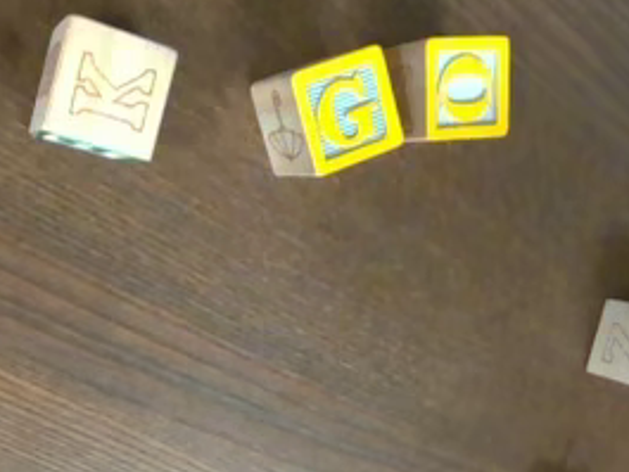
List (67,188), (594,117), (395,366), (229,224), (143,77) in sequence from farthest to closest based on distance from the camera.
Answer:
(594,117)
(395,366)
(229,224)
(67,188)
(143,77)

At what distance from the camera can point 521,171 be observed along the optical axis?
30.0 cm

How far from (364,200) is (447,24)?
6.6cm

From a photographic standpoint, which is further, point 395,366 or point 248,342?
point 395,366

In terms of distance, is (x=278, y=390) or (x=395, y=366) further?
(x=395, y=366)

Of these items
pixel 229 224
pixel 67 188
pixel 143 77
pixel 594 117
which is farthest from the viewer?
pixel 594 117

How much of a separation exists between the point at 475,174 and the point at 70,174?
145 mm

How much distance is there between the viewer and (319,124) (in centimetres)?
22.7

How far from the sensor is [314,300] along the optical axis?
26.6 centimetres

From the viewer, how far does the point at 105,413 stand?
235mm

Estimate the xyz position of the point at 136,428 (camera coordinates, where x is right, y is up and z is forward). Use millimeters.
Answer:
(-57, -62, 240)

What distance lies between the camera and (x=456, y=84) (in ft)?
0.810

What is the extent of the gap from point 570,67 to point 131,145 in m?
0.178

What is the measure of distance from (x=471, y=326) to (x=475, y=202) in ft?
0.149

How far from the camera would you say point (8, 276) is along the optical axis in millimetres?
218

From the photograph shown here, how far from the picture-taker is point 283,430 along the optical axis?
265mm

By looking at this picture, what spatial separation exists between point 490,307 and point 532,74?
0.279ft

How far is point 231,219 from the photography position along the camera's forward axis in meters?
0.250

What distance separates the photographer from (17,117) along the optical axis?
0.710ft

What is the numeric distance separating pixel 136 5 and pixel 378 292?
0.410ft

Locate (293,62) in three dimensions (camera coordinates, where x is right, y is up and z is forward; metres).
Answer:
(-0.008, 0.055, 0.255)

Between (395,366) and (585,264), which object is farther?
(585,264)

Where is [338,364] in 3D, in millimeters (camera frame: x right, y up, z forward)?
(8, -45, 272)
